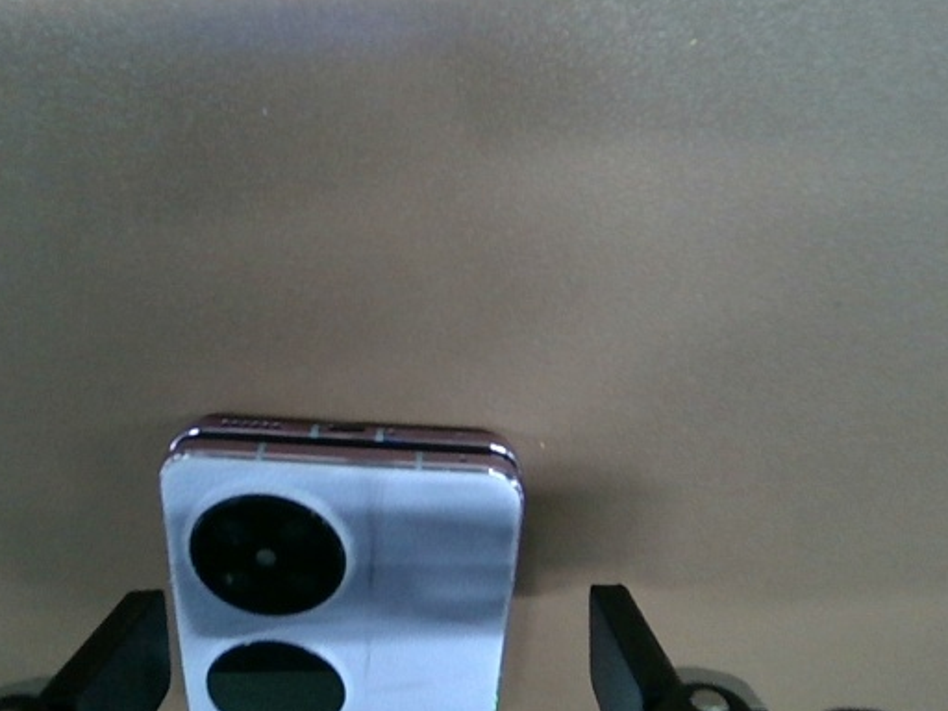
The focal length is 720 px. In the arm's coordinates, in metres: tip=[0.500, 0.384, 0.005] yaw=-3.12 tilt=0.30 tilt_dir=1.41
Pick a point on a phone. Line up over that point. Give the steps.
Phone: at (341, 552)
Where the gripper would land: (379, 598)
Error right in the image: about -0.005 m
Error up in the image: about 0.026 m
Image right, in the arm's axes = (cos(yaw), sin(yaw)) = (cos(-3.12), sin(-3.12)) = (-1.000, -0.022)
Image up, in the arm's axes = (-sin(yaw), cos(yaw)) = (0.022, -1.000)
Move = error right * image right + error up * image up = -0.005 * (-1.000, -0.022) + 0.026 * (0.022, -1.000) = (0.006, -0.026) m
New position = tip + move = (0.500, 0.384) + (0.006, -0.026) = (0.506, 0.358) m
Length of the move = sqrt(0.006^2 + (-0.026)^2) = 0.027 m
Already lined up (within 0.02 m)? 0.027 >= 0.02, so no
